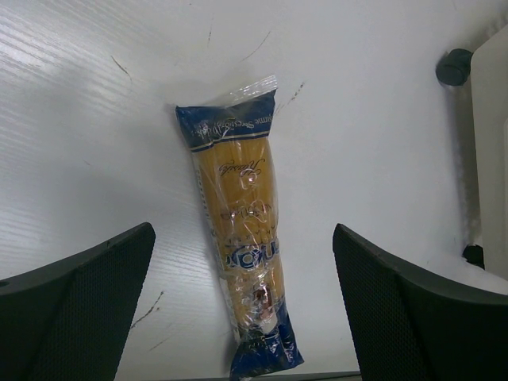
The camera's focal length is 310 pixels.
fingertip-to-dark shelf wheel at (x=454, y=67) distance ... 34.9 cm
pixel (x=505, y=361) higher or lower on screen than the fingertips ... lower
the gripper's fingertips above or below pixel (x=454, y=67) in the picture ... below
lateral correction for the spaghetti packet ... left
